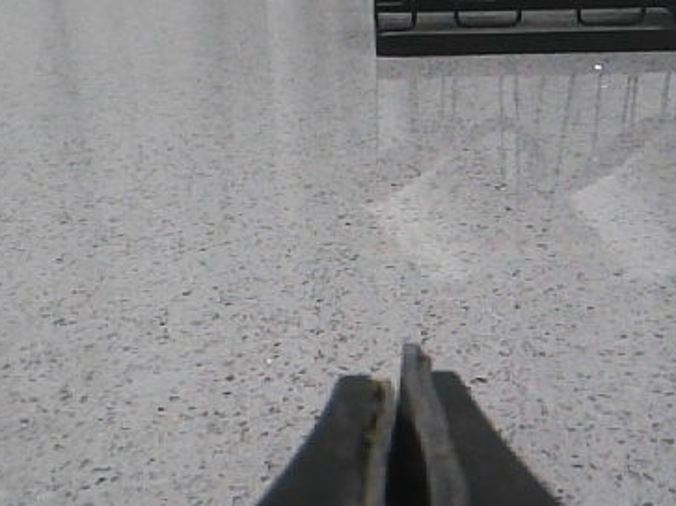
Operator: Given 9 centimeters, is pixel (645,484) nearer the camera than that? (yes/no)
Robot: no
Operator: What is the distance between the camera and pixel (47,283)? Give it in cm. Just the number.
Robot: 32.9
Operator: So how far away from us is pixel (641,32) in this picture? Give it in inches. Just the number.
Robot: 22.5
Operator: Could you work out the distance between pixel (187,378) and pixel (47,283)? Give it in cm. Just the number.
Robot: 8.5
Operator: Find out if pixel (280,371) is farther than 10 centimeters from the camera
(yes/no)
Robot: yes
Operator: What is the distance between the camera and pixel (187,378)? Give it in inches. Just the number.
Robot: 10.7
